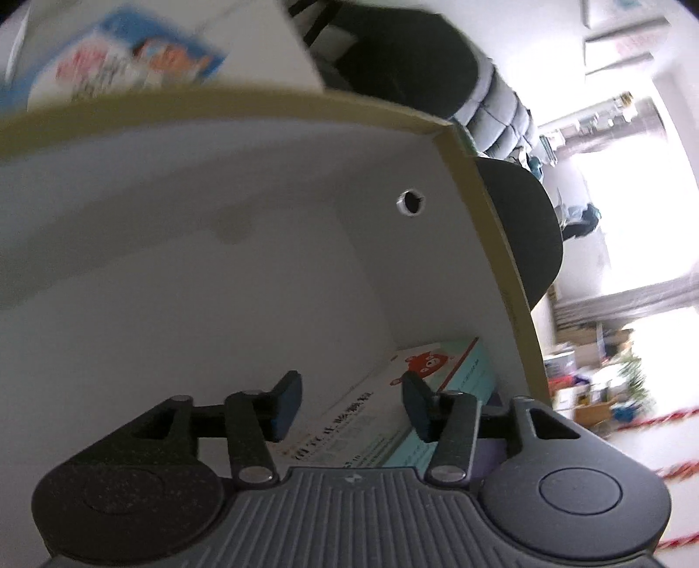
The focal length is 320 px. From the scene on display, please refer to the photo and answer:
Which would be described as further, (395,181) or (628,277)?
(628,277)

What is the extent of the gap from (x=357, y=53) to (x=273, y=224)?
3.249 feet

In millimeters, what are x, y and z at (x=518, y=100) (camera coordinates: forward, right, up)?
(1671, 1105, 1357)

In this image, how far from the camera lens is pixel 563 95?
189.7 centimetres

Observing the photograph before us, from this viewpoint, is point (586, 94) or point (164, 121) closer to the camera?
point (164, 121)

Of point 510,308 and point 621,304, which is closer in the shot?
point 510,308

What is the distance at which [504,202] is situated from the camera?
27.68 inches

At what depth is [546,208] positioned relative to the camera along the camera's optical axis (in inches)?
26.67

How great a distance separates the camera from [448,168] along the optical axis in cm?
16.8

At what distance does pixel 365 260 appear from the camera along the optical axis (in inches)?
8.62

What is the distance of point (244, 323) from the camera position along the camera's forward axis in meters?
0.154

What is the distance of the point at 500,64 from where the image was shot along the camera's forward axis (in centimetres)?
127.3

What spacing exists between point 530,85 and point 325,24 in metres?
1.738

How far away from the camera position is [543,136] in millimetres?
2758

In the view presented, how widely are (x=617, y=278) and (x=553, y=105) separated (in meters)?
2.486

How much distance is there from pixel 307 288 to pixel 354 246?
0.170 feet

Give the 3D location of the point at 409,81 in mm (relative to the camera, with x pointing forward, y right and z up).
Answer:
(754, 157, 622)
